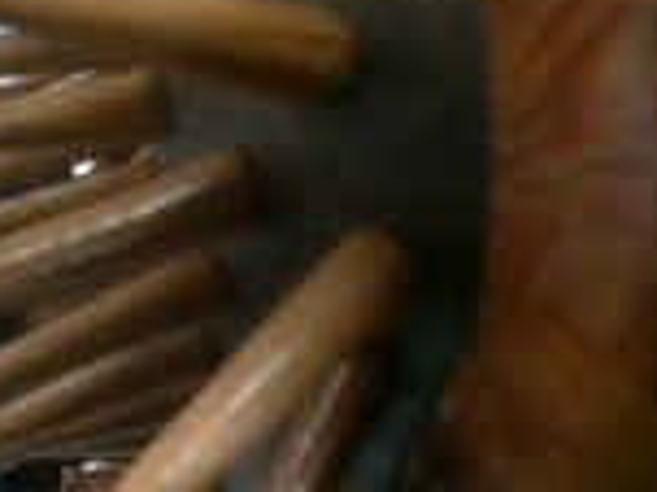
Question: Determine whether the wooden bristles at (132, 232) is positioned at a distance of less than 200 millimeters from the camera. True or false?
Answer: True.

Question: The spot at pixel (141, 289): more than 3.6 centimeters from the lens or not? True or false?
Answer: True.

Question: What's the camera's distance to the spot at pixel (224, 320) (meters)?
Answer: It's roughly 0.08 meters from the lens.

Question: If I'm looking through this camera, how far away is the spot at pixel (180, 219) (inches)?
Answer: 3 inches from the camera.

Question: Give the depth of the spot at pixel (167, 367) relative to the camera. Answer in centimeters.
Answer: About 8 centimeters from the camera.

